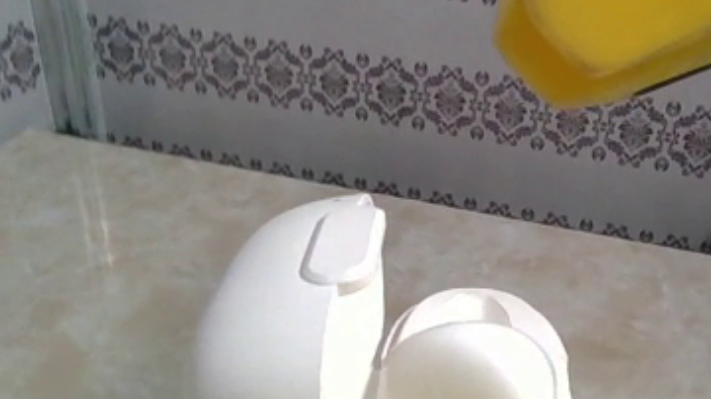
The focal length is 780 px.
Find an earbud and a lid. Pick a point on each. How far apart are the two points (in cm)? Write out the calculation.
Earbud: at (471, 386), depth ≈ 6.8 cm
Lid: at (281, 392), depth ≈ 6.2 cm
Offset in the image plane ≈ 1.5 cm
Depth offset = 6.8 - 6.2 = 0.6 cm
Distance = sqrt(offset in the image plane^2 + depth offset^2) = sqrt(1.5^2 + 0.6^2) = 1.6 cm
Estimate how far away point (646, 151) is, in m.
0.727
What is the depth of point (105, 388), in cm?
48.1
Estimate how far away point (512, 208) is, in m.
0.788
